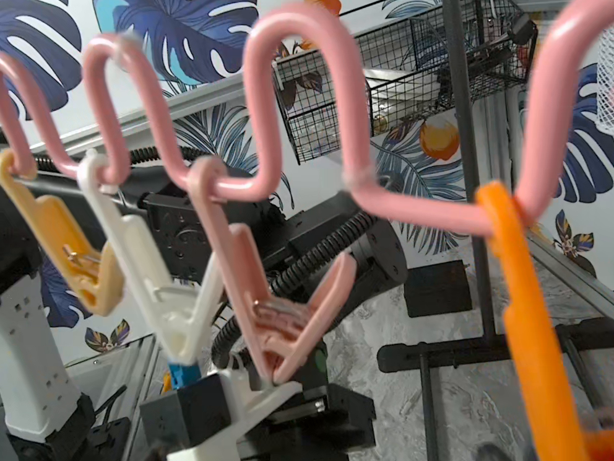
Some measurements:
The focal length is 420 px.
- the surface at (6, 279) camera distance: 40.6 centimetres
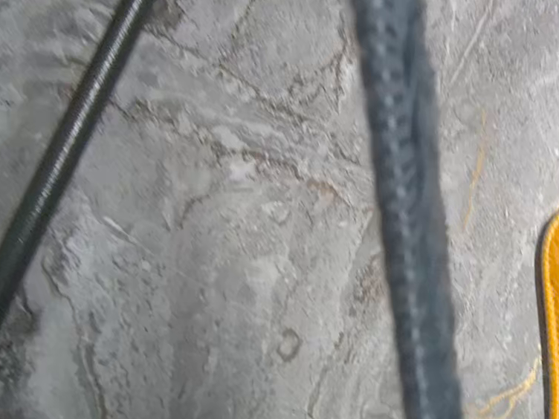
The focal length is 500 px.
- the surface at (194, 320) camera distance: 26.1 centimetres
